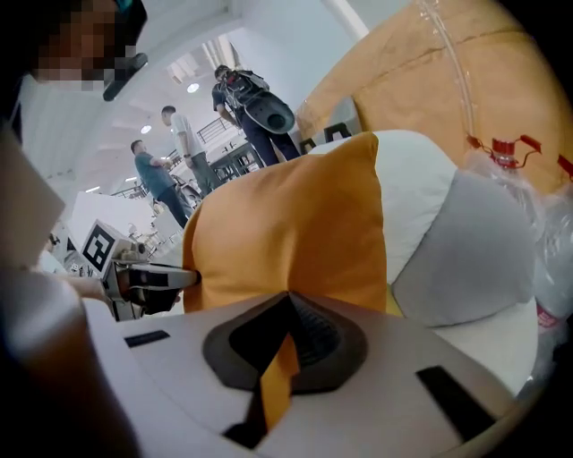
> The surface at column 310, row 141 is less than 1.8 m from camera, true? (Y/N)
Y
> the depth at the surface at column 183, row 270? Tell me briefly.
0.163 m or so.
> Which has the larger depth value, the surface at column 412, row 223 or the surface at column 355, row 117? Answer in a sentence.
The surface at column 355, row 117 sits farther back.
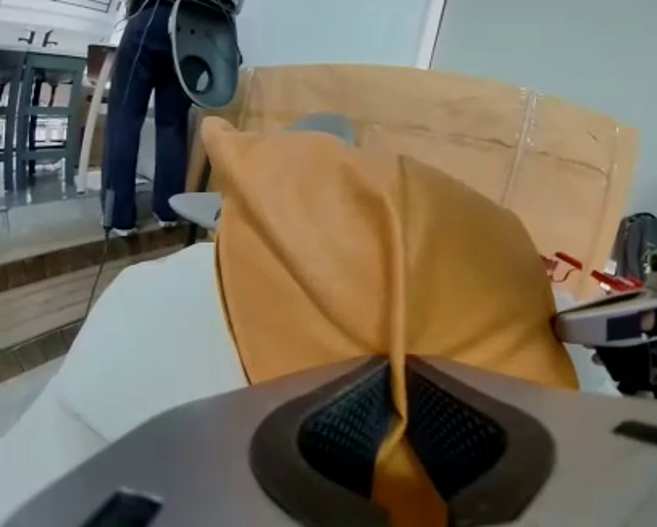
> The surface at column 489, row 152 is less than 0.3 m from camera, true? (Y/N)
N
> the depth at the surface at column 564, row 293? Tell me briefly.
0.403 m or so.
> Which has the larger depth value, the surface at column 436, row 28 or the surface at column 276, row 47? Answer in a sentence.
The surface at column 276, row 47 sits farther back.
